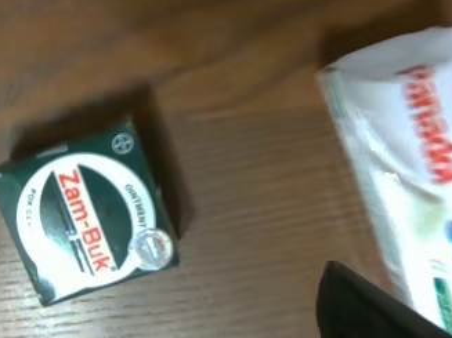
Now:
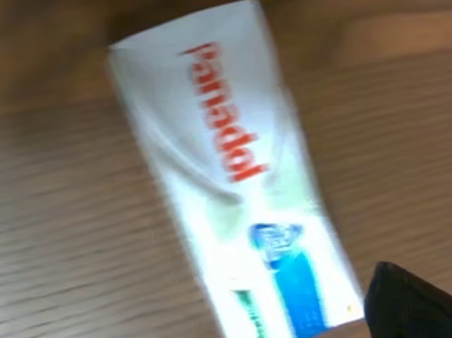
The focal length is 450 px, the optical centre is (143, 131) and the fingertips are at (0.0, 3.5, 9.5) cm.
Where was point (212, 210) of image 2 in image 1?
[415, 207]
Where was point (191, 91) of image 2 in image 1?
[403, 106]
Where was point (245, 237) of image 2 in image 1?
[443, 233]
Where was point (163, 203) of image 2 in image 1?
[360, 197]
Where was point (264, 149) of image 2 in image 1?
out of view
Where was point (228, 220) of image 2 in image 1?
[429, 216]
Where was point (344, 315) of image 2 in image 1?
out of view
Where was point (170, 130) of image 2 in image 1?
[381, 137]
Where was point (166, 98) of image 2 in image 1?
[380, 110]
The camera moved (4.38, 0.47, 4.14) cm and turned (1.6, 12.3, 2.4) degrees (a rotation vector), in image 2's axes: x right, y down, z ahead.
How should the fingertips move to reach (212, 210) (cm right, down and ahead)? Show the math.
Match in image 1: (415, 207)
Lens distortion: small
Corrected for the turn = (415, 207) rotated by (-1.6, -12.3, -2.4) degrees = (300, 204)
Shift in x = 300 - 212 = 88 px
Pixels from centre = 300 - 143 = 157 px
Depth = (focal length * move right - pixels from centre * move ahead) / shift = (450 * 4.38 - 157 * 4.14) / 88 = (1971 - 649.98) / 88 = 1321.02 / 88 = 15.0 cm
Right of the camera = (x - centre x) * depth / focal length = (212 - 143) * 15.0 / 450 = 2.3 cm
Down from the camera = (y - centre y) * depth / focal length = (210 - 131) * 15.0 / 450 = 2.6 cm
From the fingertips = (right, down, depth) - fingertips = (2.3, 2.6, 15.0) - (0.0, 3.5, 9.5) = (2.3, -0.9, 5.5) cm
Would the fingertips close on that exact spot? no
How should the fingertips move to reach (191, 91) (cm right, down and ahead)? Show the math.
Match in image 1: (403, 106)
Lens distortion: small
Corrected for the turn = (403, 106) rotated by (-1.6, -12.3, -2.4) degrees = (286, 112)
Shift in x = 286 - 191 = 95 px
Pixels from centre = 286 - 143 = 143 px
Depth = (focal length * move right - pixels from centre * move ahead) / shift = (450 * 4.38 - 143 * 4.14) / 95 = (1971 - 592.02) / 95 = 1378.98 / 95 = 14.5 cm
Right of the camera = (x - centre x) * depth / focal length = (191 - 143) * 14.5 / 450 = 1.5 cm
Down from the camera = (y - centre y) * depth / focal length = (91 - 131) * 14.5 / 450 = -1.3 cm
From the fingertips = (right, down, depth) - fingertips = (1.5, -1.3, 14.5) - (0.0, 3.5, 9.5) = (1.5, -4.8, 5.0) cm
Would the fingertips close on that exact spot? no
